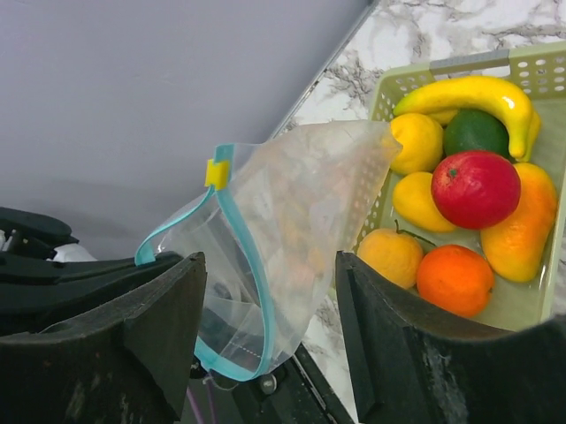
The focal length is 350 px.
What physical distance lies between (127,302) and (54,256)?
0.455 m

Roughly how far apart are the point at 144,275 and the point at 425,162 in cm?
32.8

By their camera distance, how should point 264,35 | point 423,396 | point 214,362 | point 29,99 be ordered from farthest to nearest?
point 264,35 > point 29,99 > point 214,362 > point 423,396

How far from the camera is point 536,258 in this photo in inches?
12.94

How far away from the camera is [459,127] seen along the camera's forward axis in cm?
37.9

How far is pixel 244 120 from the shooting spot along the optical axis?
657 millimetres

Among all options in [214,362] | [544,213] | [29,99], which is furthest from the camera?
[29,99]

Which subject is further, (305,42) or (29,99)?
(305,42)

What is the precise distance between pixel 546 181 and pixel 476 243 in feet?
0.307

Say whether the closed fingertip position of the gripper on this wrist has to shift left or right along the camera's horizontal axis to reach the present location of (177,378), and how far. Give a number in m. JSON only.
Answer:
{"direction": "left", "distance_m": 0.028}

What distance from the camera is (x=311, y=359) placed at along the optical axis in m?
0.490

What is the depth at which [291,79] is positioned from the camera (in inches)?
25.74

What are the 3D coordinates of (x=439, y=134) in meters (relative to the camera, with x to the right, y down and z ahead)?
(0.182, -0.094, 0.407)

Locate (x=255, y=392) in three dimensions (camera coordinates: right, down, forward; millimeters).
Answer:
(-47, 274, 530)

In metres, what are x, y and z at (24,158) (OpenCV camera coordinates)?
(-0.382, -0.082, 0.501)

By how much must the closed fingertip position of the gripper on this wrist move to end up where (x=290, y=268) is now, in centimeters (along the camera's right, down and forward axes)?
(0.9, 1.2, 5.8)

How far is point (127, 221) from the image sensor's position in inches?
26.00

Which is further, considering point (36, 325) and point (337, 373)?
point (337, 373)

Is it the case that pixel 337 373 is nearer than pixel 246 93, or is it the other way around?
pixel 337 373

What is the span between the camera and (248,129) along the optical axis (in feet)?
2.213

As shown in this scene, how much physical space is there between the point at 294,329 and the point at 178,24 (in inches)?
18.83

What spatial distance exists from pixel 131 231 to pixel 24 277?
482mm

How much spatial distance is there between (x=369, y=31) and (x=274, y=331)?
0.553 m

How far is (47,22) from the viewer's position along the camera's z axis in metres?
0.425

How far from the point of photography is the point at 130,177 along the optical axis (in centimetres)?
60.7

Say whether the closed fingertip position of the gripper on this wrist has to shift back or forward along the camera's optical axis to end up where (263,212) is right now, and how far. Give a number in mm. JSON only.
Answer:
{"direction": "forward", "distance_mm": 44}

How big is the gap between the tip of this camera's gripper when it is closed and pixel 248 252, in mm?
38
